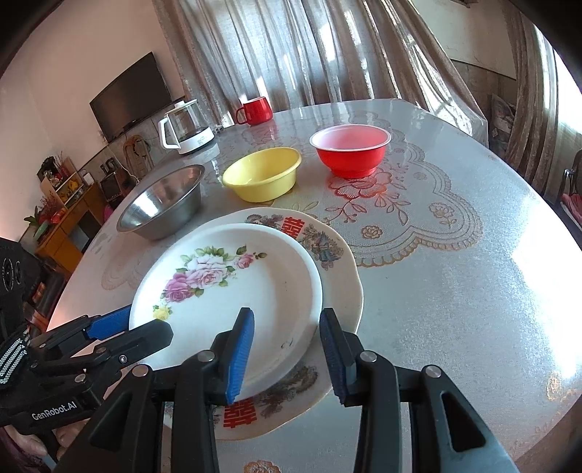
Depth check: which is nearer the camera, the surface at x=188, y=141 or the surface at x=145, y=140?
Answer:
surface at x=188, y=141
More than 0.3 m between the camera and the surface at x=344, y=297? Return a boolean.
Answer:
False
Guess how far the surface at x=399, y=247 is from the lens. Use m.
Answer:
0.195
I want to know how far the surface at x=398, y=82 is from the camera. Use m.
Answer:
1.104
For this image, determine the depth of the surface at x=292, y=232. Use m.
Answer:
0.191
